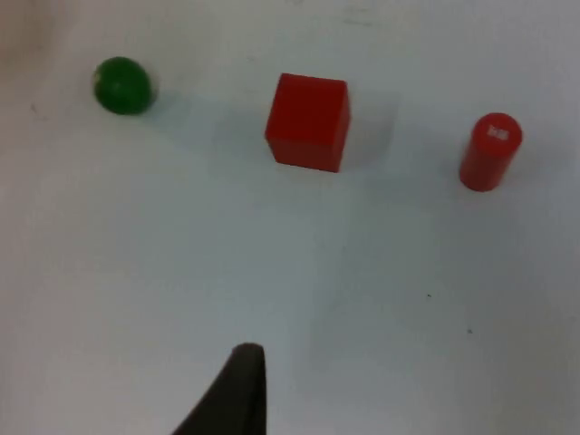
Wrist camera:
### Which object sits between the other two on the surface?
The red cube

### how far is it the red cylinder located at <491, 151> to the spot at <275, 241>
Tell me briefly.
It comes to 15.8 cm.

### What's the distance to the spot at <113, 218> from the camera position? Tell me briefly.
Approximately 43.0 cm.

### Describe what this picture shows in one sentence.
A shiny green ball, a red cube and a red cylinder rest on a pale surface, with a dark gripper part at the bottom edge.

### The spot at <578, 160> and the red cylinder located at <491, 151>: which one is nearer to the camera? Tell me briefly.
The red cylinder located at <491, 151> is nearer the lens.

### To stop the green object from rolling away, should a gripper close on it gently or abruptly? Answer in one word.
Gently

